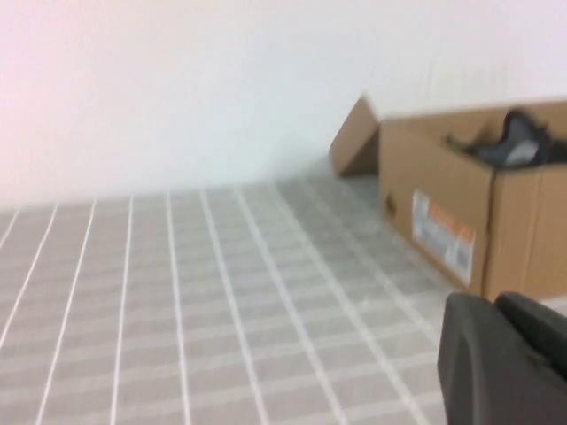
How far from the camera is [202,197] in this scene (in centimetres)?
69.8

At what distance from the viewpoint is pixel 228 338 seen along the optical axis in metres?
0.42

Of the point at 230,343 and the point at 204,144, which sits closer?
the point at 230,343

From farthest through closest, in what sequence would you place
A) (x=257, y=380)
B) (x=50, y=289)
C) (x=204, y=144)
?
1. (x=204, y=144)
2. (x=50, y=289)
3. (x=257, y=380)

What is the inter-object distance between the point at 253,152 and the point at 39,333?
1.167 ft

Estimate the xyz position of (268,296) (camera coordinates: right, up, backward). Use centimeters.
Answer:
(-1.0, -6.8, -47.4)

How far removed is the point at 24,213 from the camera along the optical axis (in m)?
0.69

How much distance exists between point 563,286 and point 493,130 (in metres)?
0.24

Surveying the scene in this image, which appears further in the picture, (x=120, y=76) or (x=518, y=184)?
(x=120, y=76)

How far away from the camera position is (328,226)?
0.59 metres

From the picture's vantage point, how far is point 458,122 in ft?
2.06

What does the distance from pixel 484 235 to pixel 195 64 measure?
39.3 centimetres

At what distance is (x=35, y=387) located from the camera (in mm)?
387

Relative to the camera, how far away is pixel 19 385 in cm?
39.1

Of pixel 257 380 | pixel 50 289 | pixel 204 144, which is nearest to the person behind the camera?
pixel 257 380

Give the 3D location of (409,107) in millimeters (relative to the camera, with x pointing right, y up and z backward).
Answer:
(174, 151, -720)

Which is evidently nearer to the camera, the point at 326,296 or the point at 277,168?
the point at 326,296

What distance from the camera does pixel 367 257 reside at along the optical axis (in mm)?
524

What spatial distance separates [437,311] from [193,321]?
20.0 centimetres

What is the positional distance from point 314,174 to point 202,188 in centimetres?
15.4

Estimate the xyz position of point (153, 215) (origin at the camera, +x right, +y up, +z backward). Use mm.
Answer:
(-155, 5, -656)

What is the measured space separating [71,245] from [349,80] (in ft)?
1.29

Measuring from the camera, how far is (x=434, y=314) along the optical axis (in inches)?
16.99
